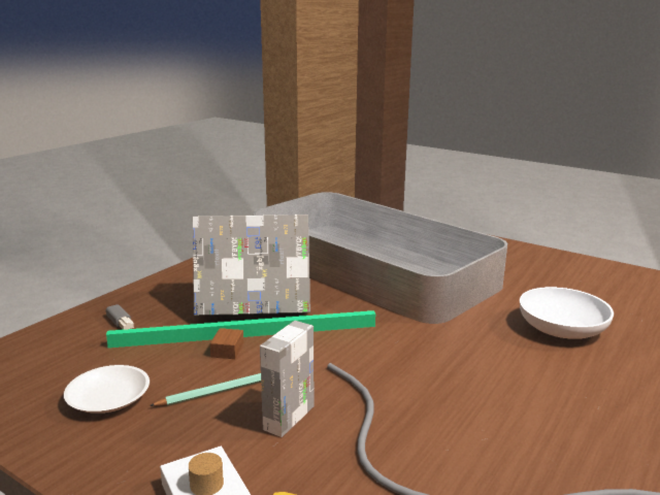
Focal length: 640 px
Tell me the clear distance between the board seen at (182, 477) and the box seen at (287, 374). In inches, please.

2.0 inches

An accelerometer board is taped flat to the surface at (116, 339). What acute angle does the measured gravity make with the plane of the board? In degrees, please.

1°

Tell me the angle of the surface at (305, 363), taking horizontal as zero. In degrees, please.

90°

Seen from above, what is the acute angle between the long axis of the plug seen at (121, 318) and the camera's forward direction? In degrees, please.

37°

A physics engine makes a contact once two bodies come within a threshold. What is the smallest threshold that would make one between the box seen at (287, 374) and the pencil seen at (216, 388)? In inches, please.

1.6 inches

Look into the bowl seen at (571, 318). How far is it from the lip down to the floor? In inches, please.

1.0 inches

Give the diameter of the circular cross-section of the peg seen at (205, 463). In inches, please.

1.0 inches

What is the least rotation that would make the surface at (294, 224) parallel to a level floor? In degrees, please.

68°

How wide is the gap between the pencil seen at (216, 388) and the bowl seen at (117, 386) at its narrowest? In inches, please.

0.5 inches

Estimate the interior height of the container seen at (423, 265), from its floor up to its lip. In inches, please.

2.2 inches

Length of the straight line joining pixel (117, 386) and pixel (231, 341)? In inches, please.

4.7 inches

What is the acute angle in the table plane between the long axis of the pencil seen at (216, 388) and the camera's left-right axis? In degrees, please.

26°

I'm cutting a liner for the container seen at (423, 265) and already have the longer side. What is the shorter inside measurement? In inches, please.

6.4 inches

